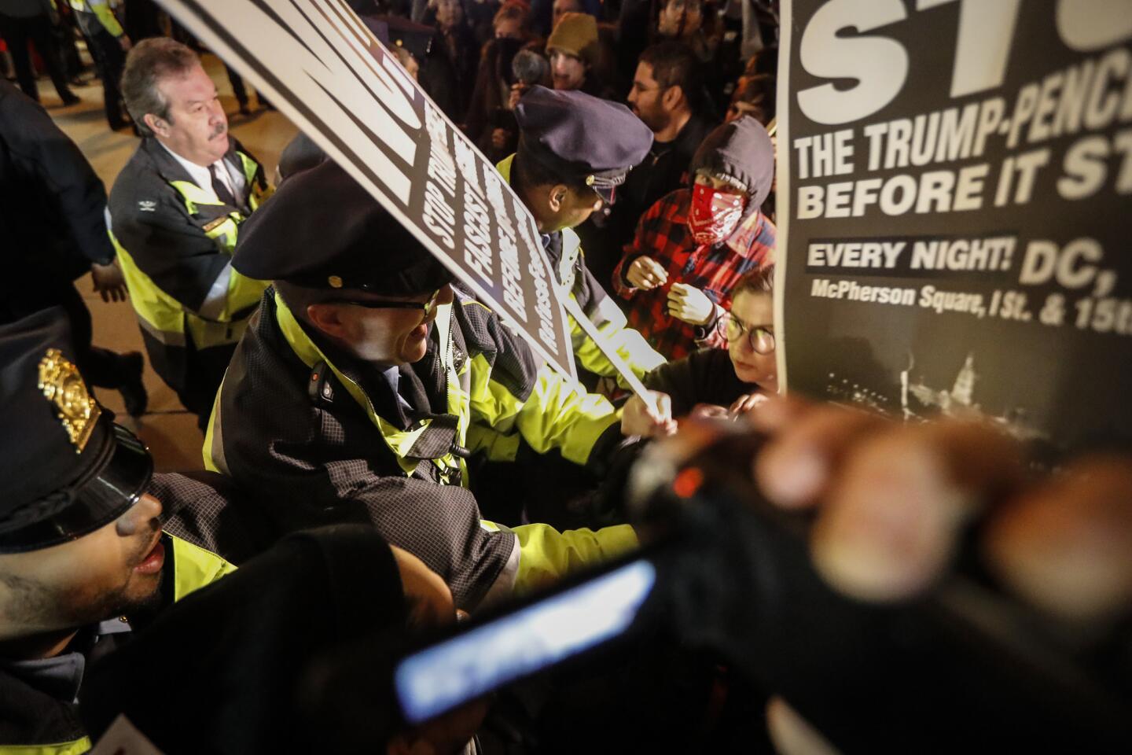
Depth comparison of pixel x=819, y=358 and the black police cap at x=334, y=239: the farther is the black police cap at x=334, y=239.
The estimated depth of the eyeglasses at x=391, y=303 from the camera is 0.952 meters.
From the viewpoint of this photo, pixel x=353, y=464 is 0.971 meters away.
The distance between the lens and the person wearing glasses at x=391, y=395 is 1.009 meters.
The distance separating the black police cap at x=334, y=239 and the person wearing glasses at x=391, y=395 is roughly 0.227 meters.
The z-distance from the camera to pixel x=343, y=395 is 0.984 meters.
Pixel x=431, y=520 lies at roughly 0.932 meters from the camera.
